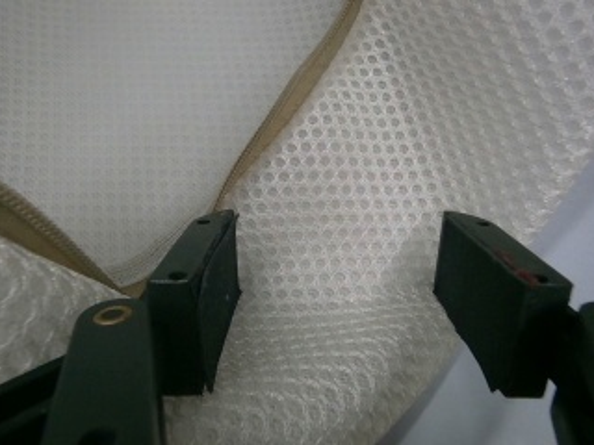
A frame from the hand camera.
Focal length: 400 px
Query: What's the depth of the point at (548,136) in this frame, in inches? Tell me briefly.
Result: The point at (548,136) has a depth from the camera of 4.0 in.
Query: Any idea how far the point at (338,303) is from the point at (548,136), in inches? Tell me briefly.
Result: distance from the point at (338,303) to the point at (548,136) is roughly 2.7 in
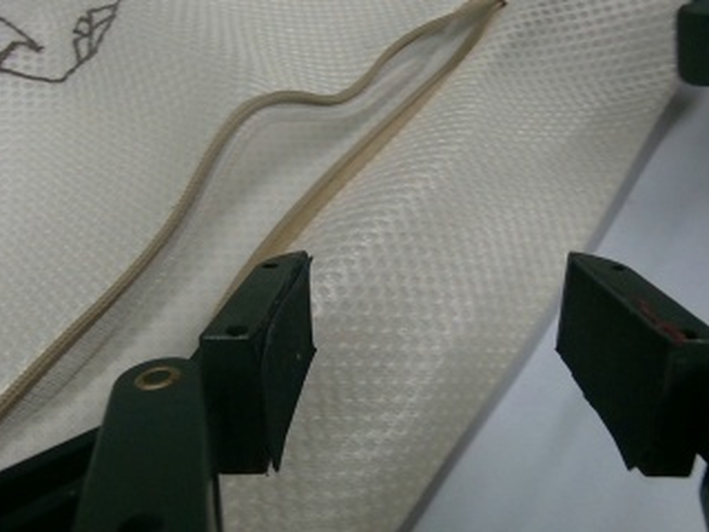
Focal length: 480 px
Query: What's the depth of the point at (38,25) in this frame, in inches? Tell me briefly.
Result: The point at (38,25) has a depth from the camera of 7.4 in.
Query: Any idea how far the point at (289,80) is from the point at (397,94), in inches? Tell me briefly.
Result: distance from the point at (289,80) to the point at (397,94) is roughly 1.6 in
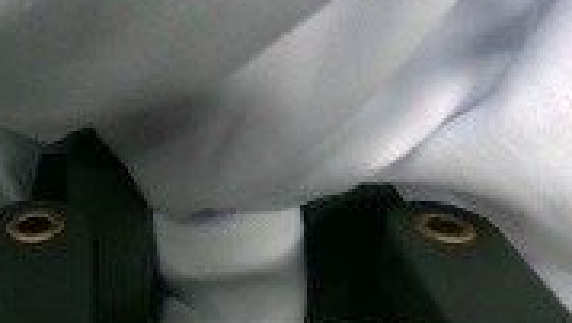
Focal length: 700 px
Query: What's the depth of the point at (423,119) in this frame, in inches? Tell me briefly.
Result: The point at (423,119) has a depth from the camera of 3.3 in.
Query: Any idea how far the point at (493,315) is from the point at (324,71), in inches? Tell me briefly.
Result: distance from the point at (493,315) to the point at (324,71) is roughly 1.1 in
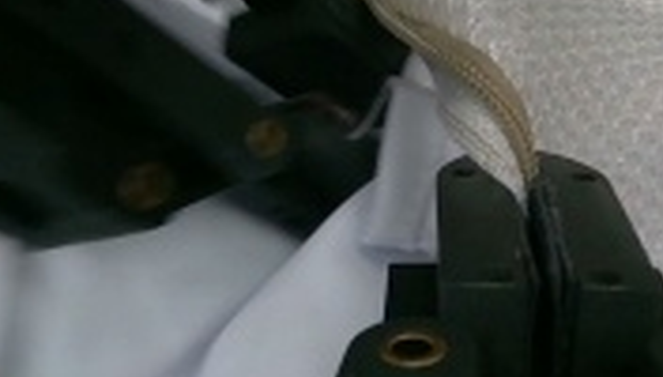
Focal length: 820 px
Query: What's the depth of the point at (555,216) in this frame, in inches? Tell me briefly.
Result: The point at (555,216) has a depth from the camera of 3.5 in.
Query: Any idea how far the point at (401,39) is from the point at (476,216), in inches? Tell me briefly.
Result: distance from the point at (401,39) to the point at (476,216) is roughly 2.2 in
